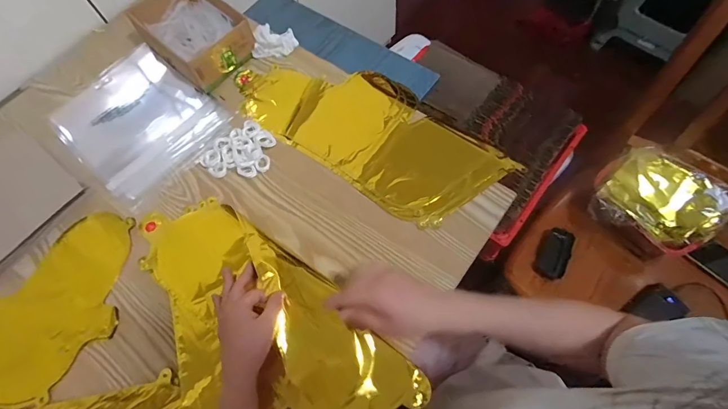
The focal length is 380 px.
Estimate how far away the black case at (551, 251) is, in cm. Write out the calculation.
Edges: (562, 229), (544, 278)
Real size ≈ 11.3 cm
Size in pixels = √((562 - 544)² + (278 - 229)²) = 52 px
Depth = focal length × real size / size in pixels = 380 × 11.3 / 52 = 82.6 cm
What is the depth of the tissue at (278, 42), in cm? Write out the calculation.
Edges: (254, 43), (299, 43)
Real size ≈ 7.7 cm
Size in pixels = 299 - 254 = 45 px
Depth = focal length × real size / size in pixels = 380 × 7.7 / 45 = 65.0 cm
